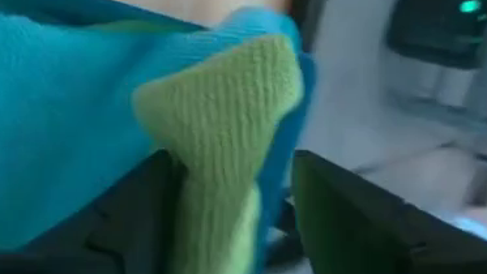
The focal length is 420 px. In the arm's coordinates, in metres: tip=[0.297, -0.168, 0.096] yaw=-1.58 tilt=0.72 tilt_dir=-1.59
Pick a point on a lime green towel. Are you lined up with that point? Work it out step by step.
Lime green towel: pixel (223, 118)
Going straight down, the gripper lands at: (130, 108)
Offset right in the image ≈ -0.009 m (as if seen from straight overhead; perspective puts the point's pixel right of the landing spot)
Offset up in the image ≈ 0.017 m (as if seen from straight overhead; perspective puts the point's pixel below the landing spot)
Image right, in the arm's axes = (cos(yaw), sin(yaw)) = (cos(-1.58), sin(-1.58)) = (-0.009, -1.000)
Image up, in the arm's axes = (-sin(yaw), cos(yaw)) = (1.000, -0.009)
Move = offset right × image right + offset up × image up = -0.009 × (-0.009, -1.000) + 0.017 × (1.000, -0.009) = (0.017, 0.009) m
New position = tip + move = (0.297, -0.168) + (0.017, 0.009) = (0.314, -0.159) m
Length of the move = √(0.017² + 0.009²) = 0.019 m
Lined up (within 0.02 m)? 0.019 < 0.02, so yes
